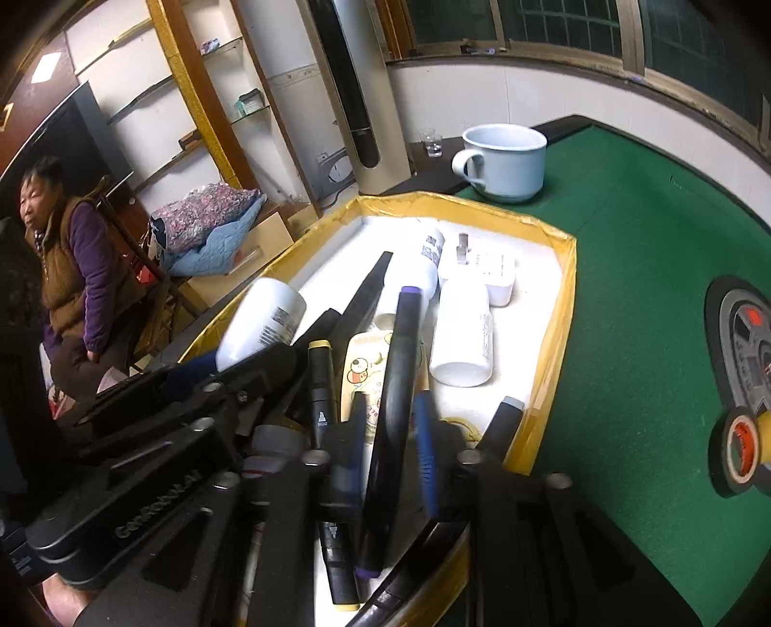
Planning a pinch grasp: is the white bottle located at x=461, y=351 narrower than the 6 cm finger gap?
yes
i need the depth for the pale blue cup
21.3 cm
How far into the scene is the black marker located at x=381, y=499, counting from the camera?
9.4 cm
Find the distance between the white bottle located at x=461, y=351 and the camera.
13.7 cm
